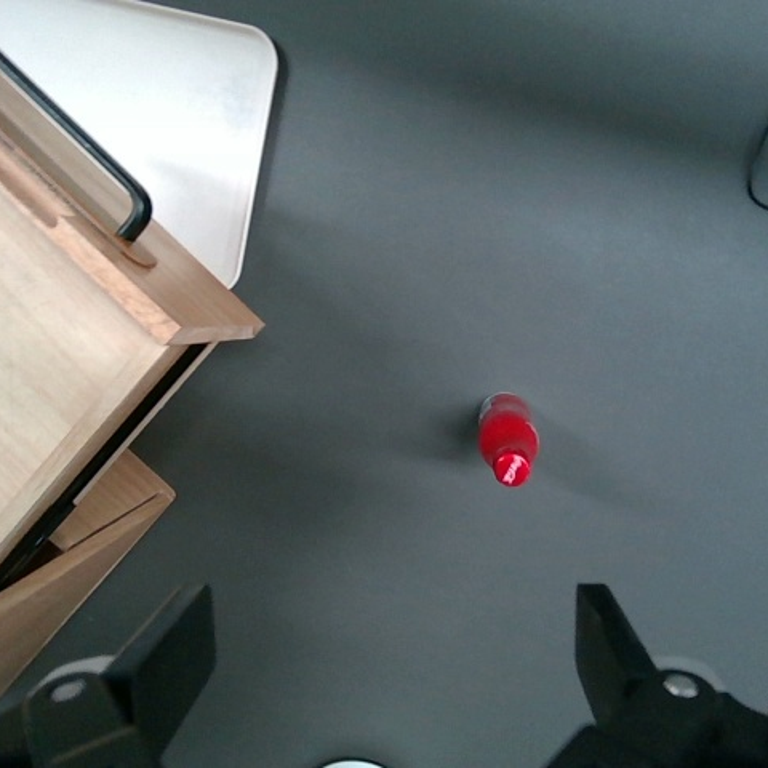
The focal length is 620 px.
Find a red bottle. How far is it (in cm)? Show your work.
Pixel: (509, 440)
Opposite edges: (479, 440), (538, 440)
Size in pixels = 538 − 479 = 59 px
Actual size ≈ 4.9 cm
Depth = focal length × actual size ÷ size in pixels = 620 × 4.9 ÷ 59 = 51.5 cm
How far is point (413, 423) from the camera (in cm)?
65.3
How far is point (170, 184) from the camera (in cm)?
63.2
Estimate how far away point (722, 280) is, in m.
0.604
